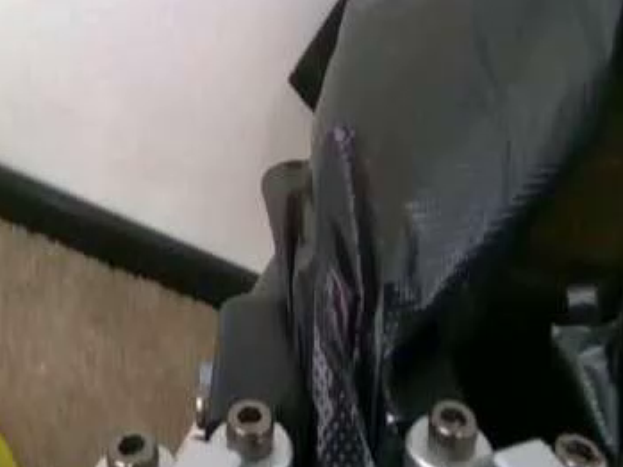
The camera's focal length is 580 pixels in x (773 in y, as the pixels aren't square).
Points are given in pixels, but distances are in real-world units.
For the log: distance between point column 256, row 243 and point column 182, row 24?
roughly 17.6 cm
Find how much deeper point column 256, row 243 is than point column 443, row 371 in this image.
Looks like 42.8 cm.
Checking: how far is point column 263, row 9 from my camera right now?
Around 39.7 cm.
distance from camera to point column 359, row 362?
Roughly 9.7 cm from the viewpoint.
